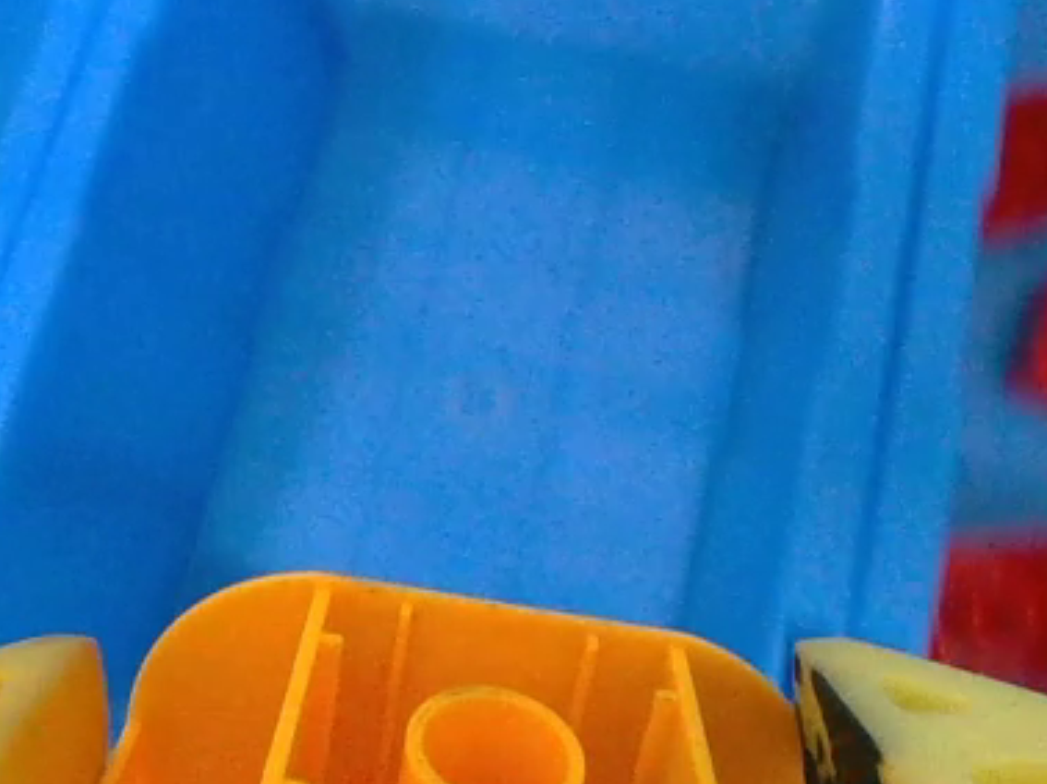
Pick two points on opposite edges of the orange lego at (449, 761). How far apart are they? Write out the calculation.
Real span ~ 5.6 cm
Edges: (114, 761), (793, 761)
Span in the image = 793 - 114 = 679 px
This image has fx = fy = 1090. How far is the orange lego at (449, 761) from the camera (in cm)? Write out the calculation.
Depth = focal length * real span / span in the image = 1090 * 5.6 / 679 = 9.0 cm
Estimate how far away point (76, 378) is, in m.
0.21
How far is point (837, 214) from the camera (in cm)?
19.1
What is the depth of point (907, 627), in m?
0.16
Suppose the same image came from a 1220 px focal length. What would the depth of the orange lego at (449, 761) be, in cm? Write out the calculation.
Depth = focal length * real span / span in the image = 1220 * 5.6 / 679 = 10.1 cm
